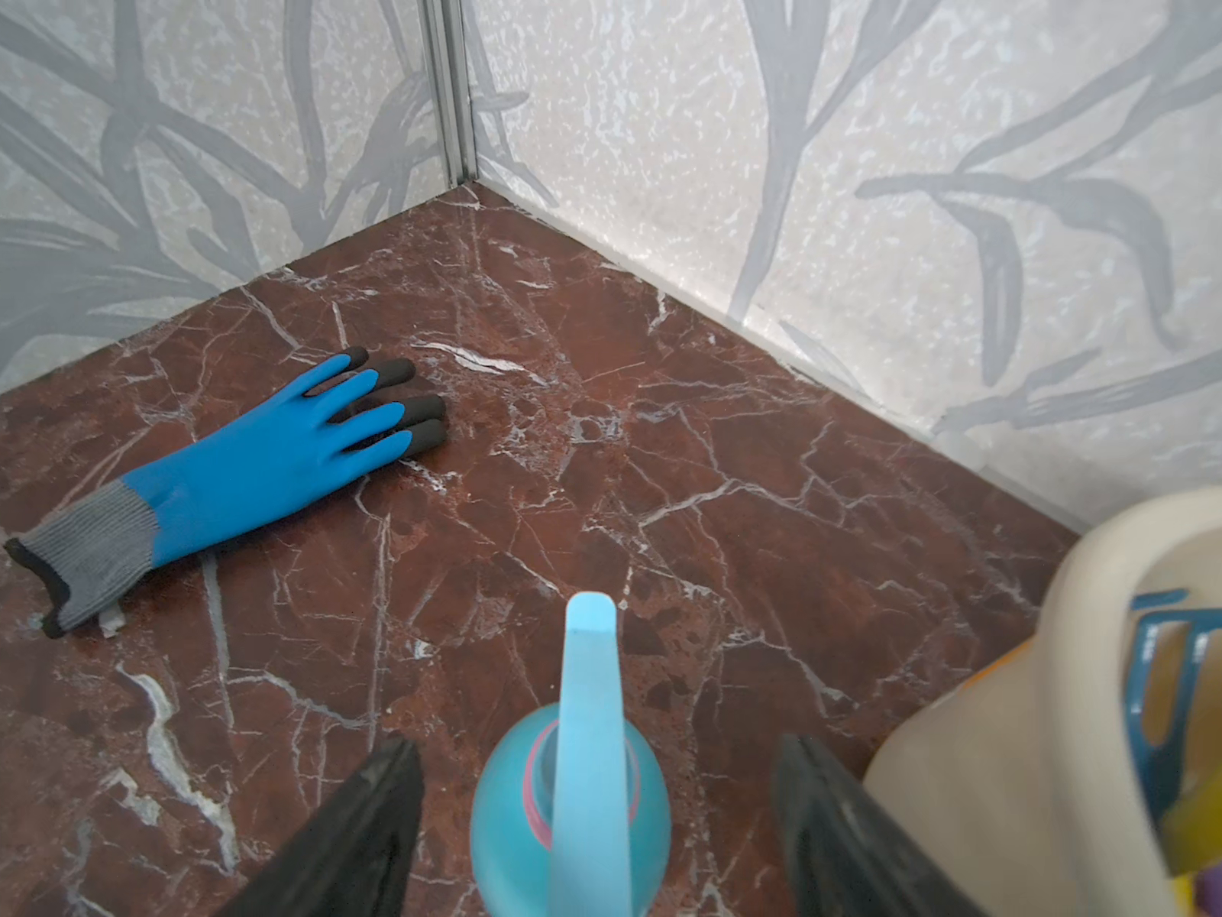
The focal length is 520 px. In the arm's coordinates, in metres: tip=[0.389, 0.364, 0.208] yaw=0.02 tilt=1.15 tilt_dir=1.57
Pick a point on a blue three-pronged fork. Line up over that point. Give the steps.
Blue three-pronged fork: at (1164, 768)
Going straight down, the gripper lands at: (593, 776)
Error right in the image ≈ 0.206 m
Error up in the image ≈ 0.019 m
Image right, in the arm's axes = (cos(yaw), sin(yaw)) = (cos(0.02), sin(0.02)) = (1.000, 0.020)
Image up, in the arm's axes = (-sin(yaw), cos(yaw)) = (-0.020, 1.000)
Move = error right × image right + error up × image up = 0.206 × (1.000, 0.020) + 0.019 × (-0.020, 1.000) = (0.206, 0.023) m
Target = tip + move = (0.389, 0.364) + (0.206, 0.023) = (0.595, 0.387) m
Distance to move = √(0.206² + 0.023²) = 0.207 m
Lined up before moving (within 0.02 m)? 0.207 ≥ 0.02, so no
